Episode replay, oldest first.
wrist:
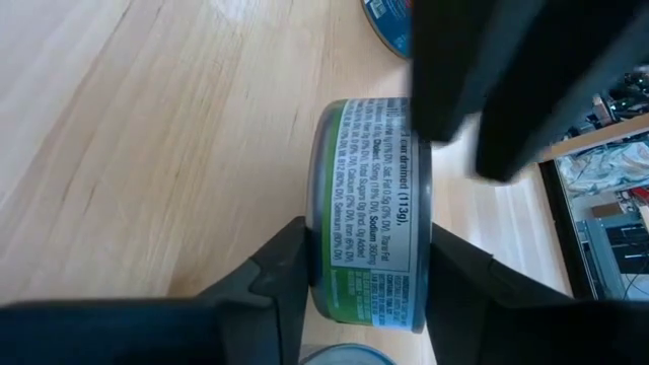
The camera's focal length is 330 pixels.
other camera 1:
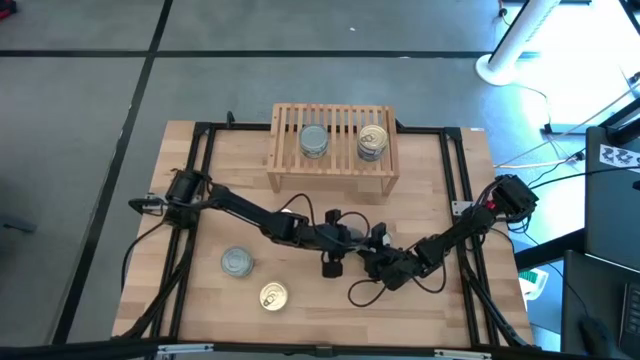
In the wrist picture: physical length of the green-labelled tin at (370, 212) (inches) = 2.8
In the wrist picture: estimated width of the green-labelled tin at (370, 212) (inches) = 1.3
